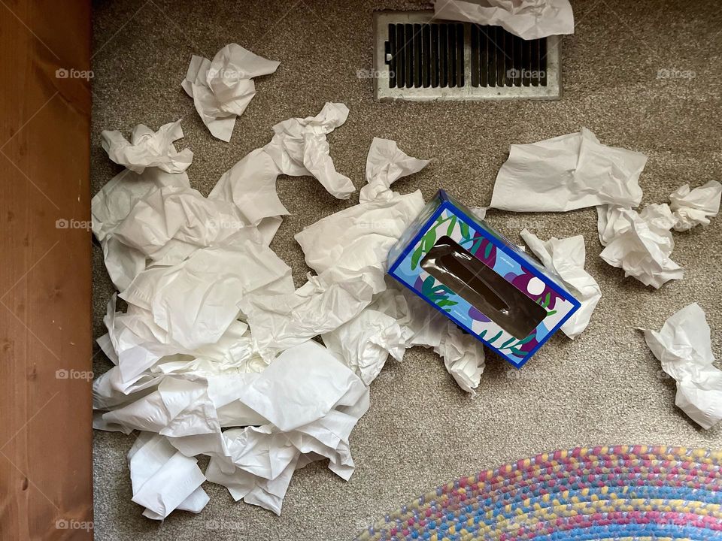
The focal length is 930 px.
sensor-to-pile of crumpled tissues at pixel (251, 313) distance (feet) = 4.1
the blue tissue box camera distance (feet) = 3.9
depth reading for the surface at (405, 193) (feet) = 4.2
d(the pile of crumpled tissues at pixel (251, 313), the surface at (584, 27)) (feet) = 2.0
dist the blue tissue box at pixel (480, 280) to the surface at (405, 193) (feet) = 0.6
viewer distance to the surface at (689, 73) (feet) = 4.2
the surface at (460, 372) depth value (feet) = 4.1
